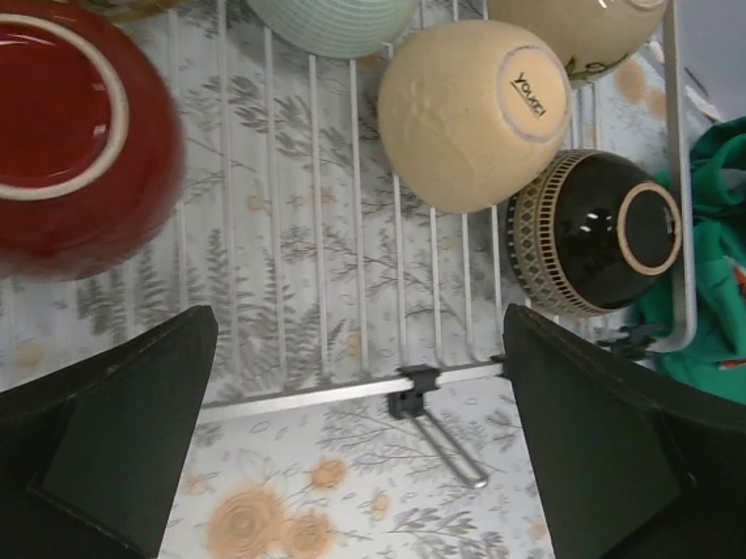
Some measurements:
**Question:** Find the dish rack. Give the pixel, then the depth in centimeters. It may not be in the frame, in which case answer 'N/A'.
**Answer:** (x=337, y=388), 25.4 centimeters

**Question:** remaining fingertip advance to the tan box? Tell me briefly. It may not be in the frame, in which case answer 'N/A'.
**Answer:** N/A

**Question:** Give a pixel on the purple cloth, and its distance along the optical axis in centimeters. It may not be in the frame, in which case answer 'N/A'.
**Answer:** N/A

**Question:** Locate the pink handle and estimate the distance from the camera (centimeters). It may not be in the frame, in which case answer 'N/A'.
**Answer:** N/A

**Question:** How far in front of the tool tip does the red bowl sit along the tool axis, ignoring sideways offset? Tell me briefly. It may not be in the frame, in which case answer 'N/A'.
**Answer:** 5.4 centimeters more.

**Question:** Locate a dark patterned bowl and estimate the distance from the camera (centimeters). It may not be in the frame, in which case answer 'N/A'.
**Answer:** (x=592, y=229), 28.6 centimeters

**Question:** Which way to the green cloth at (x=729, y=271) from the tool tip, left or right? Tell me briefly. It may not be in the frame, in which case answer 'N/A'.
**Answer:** From what I can see, right.

